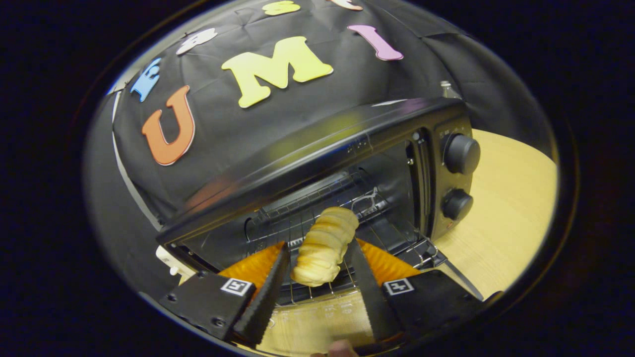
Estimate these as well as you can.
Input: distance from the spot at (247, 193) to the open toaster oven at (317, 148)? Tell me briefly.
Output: Around 4.5 centimetres, point to point.
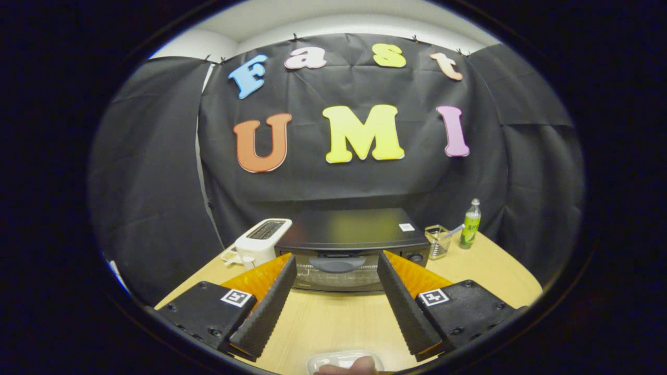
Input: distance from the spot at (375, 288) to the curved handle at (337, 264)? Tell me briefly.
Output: Around 16.3 centimetres, point to point.
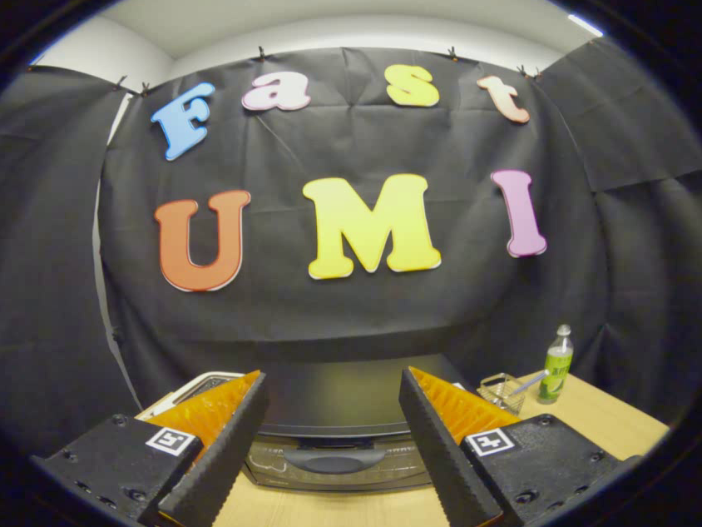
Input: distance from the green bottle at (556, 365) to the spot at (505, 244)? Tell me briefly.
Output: Around 41.7 centimetres, point to point.
